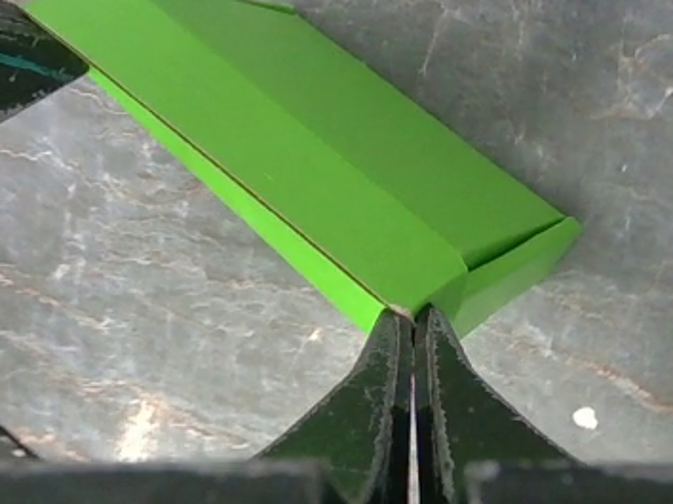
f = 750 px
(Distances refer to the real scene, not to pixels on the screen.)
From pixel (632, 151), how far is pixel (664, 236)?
2.7cm

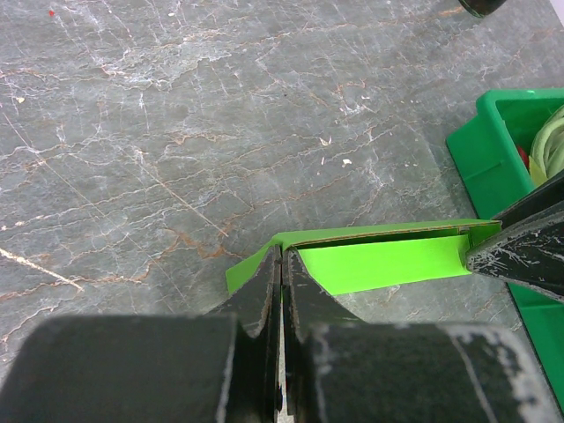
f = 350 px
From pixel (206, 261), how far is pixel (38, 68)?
16.4cm

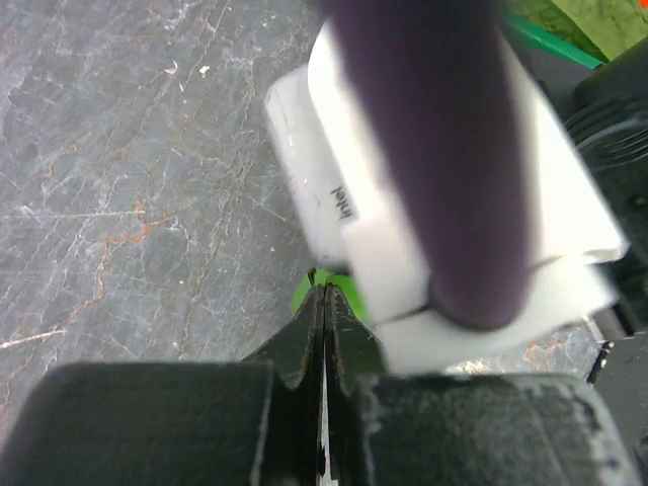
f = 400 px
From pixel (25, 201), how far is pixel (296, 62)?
21.9cm

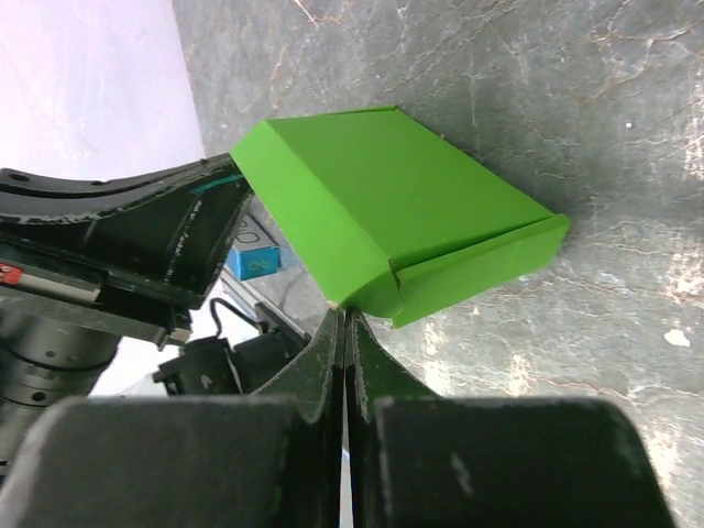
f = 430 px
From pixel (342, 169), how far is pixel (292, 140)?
3.2cm

